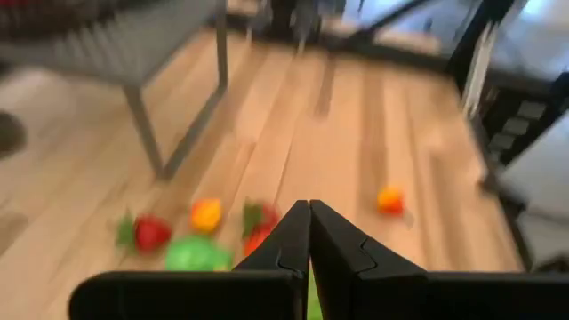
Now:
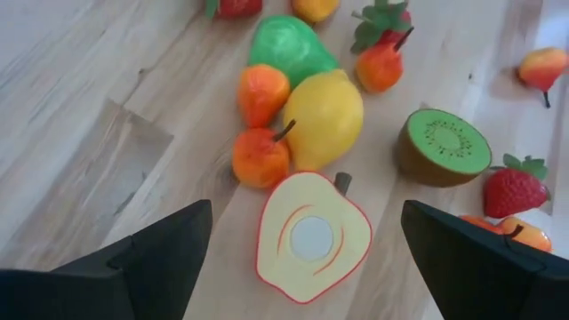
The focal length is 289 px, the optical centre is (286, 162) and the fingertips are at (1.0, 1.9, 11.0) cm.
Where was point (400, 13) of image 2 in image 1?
[261, 210]
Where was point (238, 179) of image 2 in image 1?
out of view
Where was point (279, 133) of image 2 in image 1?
out of view
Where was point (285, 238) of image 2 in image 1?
out of view
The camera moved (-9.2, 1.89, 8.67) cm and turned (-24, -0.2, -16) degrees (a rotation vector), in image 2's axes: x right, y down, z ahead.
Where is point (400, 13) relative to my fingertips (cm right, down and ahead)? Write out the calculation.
Same point in image 1: (261, 210)
Lens distortion: small
With the camera's turn undone = (261, 210) rotated by (24, 0.2, 16) degrees = (266, 80)
Shift in x = 266 − 400 = -134 px
Pixels from centre = 266 − 286 = -20 px
Depth = (focal length × move right − pixels from centre × move ahead) / shift = (289 × (-9.2) − (-20) × 8.67) / (-134) = (-2658.8 − (-173.4)) / (-134) = -2485.4 / (-134) = 18.5 cm
Right of the camera = (x − centre x) × depth / focal length = (400 − 286) × 18.5 / 289 = 7.3 cm
Down from the camera = (y − centre y) × depth / focal length = (13 − 162) × 18.5 / 289 = -9.5 cm
Offset = (right, down, depth) − fingertips = (7.3, -9.5, 18.5) − (1.0, 1.9, 11.0) = (6.3, -11.4, 7.5) cm
Would the fingertips close on that exact spot? no
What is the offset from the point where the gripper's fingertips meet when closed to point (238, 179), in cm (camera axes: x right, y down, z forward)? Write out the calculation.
Same point in image 1: out of view, so can't triangulate
Depth by eye ≈ 15.0 cm
Right of the camera = (x − centre x) × depth / focal length = (238 − 286) × 15.0 / 289 = -2.5 cm
Down from the camera = (y − centre y) × depth / focal length = (179 − 162) × 15.0 / 289 = 0.9 cm
Offset = (right, down, depth) − fingertips = (-2.5, 0.9, 15.0) − (1.0, 1.9, 11.0) = (-3.5, -1.0, 4.0) cm
Would the fingertips close on that exact spot? no
